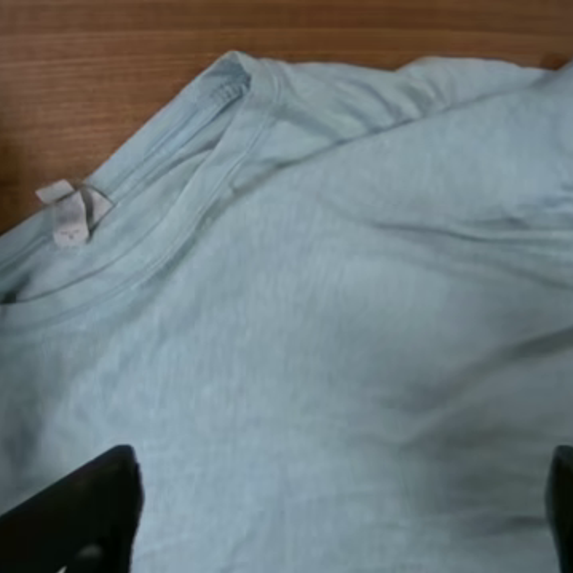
| the fabric at <414, 280> horizontal side vs hand | Right |
| the fabric at <414, 280> approach-axis distance ahead of gripper | 0.205 metres |
